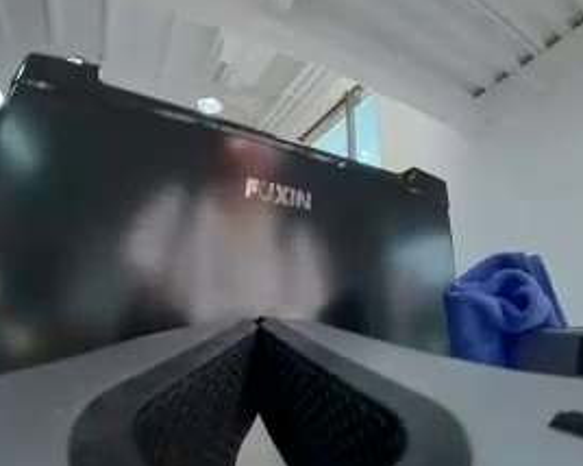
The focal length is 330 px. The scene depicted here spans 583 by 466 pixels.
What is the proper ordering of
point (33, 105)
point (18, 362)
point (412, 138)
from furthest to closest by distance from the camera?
point (412, 138)
point (33, 105)
point (18, 362)

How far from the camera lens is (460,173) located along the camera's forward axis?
8.848ft

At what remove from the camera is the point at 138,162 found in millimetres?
192

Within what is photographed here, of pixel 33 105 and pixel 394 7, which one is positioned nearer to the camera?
pixel 33 105

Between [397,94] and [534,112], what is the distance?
3.534 ft

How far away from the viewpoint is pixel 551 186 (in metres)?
1.994

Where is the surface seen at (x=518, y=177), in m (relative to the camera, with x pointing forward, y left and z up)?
(2.213, -1.701, 0.343)

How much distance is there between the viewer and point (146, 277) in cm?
18.4

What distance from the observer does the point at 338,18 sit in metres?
1.819

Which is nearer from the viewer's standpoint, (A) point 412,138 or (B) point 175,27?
(A) point 412,138

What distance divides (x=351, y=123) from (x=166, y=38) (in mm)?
3197

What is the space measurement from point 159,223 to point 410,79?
2400 mm

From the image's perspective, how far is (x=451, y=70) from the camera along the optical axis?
2.242 meters

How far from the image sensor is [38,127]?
167 mm

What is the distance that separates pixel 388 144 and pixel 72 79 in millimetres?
3754

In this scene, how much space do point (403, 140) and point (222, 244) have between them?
11.675 feet

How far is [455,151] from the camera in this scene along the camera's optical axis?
2.749 m

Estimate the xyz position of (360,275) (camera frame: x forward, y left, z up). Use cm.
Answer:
(25.3, -5.2, -3.3)

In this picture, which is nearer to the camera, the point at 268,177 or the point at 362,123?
the point at 268,177

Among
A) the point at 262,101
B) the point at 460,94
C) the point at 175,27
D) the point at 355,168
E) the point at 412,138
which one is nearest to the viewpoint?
the point at 355,168

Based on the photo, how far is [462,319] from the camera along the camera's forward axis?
0.596 feet

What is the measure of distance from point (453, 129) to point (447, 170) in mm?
394

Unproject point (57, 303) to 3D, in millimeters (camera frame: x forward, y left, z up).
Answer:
(159, 127, -45)
